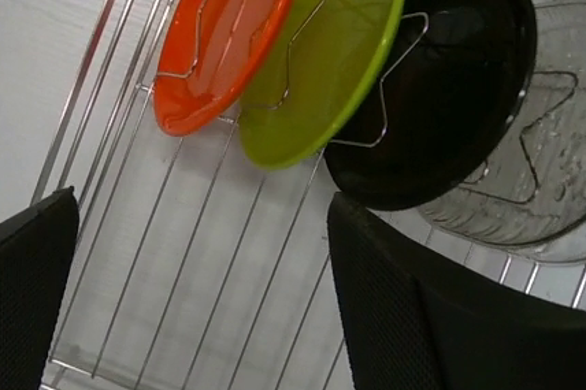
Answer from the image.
Where should a robot be, right or left of the dish rack near (197, 348), to push it away from the side edge of the picture it's nearest? left
To hide the part of the dish rack near (197, 348), which half of the photo should you cover, the right or left? left
